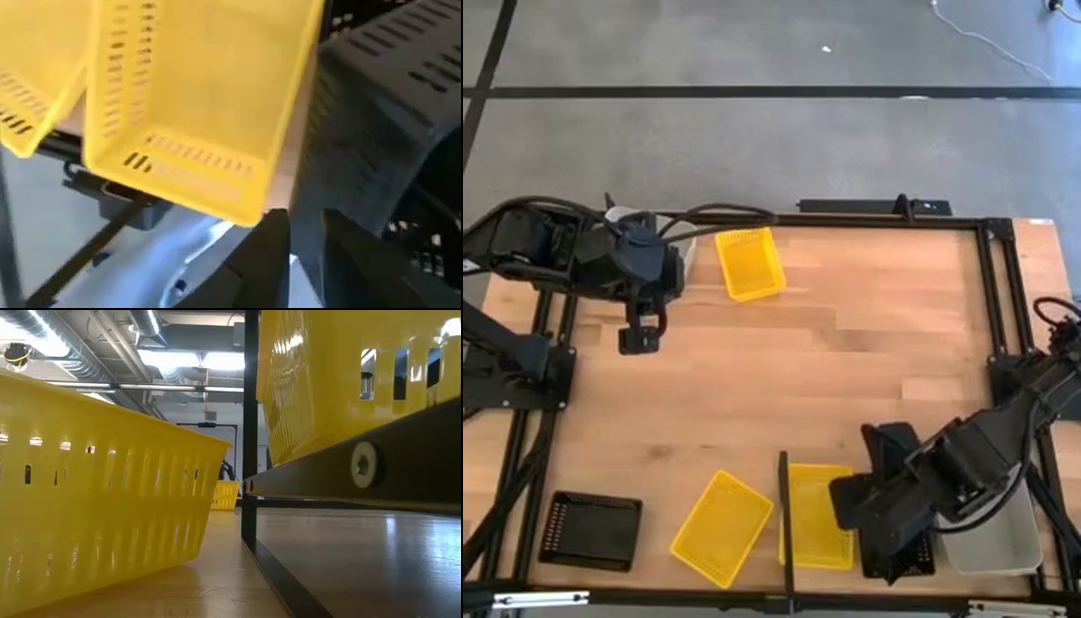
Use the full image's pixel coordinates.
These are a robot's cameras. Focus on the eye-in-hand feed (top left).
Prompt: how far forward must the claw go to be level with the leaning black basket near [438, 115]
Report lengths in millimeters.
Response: 9 mm

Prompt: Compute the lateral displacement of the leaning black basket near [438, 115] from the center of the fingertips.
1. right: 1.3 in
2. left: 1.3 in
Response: 1

